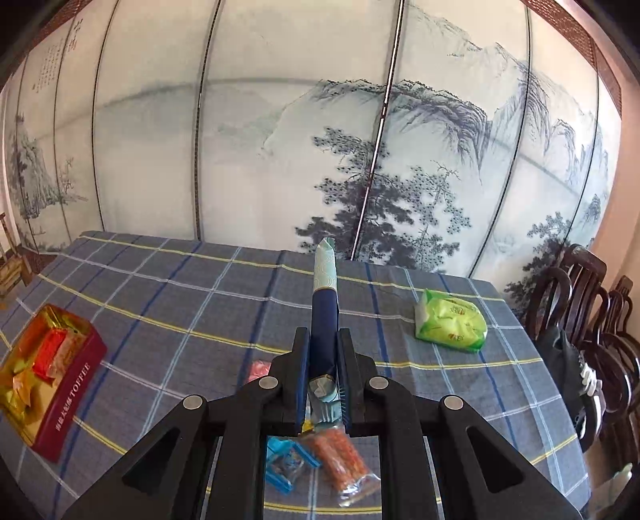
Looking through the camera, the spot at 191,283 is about forty-four centimetres away.
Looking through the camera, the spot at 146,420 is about twenty-one centimetres away.
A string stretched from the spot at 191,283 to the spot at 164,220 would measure forty-two centimetres.
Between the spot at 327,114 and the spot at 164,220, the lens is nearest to the spot at 327,114.
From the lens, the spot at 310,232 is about seventy-one centimetres away.
